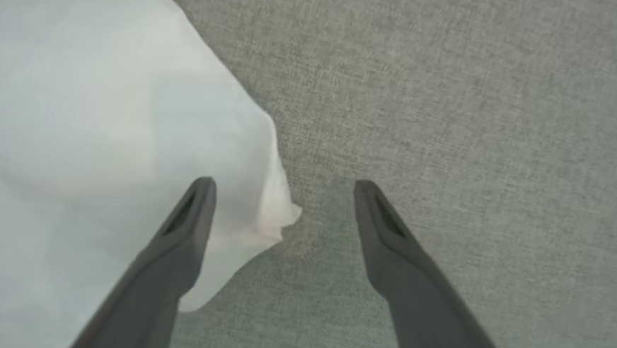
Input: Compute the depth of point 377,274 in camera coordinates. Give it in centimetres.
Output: 8.9 centimetres
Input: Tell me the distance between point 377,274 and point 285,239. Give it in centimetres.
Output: 4.3 centimetres
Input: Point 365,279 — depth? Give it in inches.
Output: 5.3 inches
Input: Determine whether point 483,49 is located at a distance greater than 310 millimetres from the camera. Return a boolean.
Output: false
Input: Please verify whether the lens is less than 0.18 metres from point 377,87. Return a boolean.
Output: true
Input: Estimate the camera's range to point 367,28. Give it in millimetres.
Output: 117 millimetres
